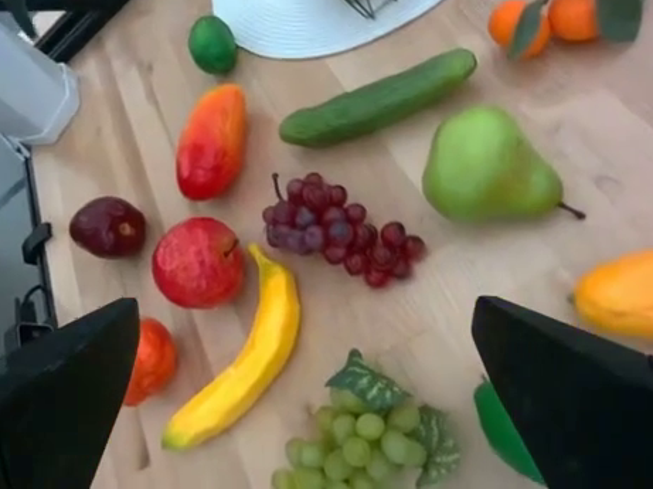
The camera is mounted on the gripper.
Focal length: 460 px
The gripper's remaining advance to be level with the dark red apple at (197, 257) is 24.3 centimeters.
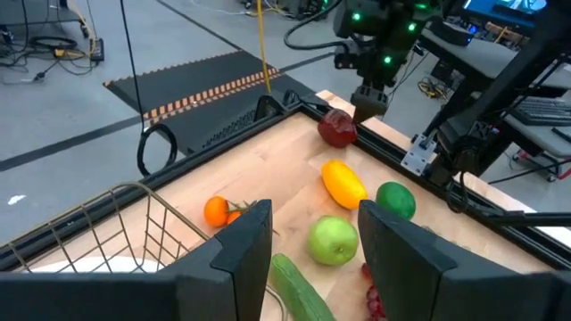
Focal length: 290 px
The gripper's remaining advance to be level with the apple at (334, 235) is 25.2 centimeters.
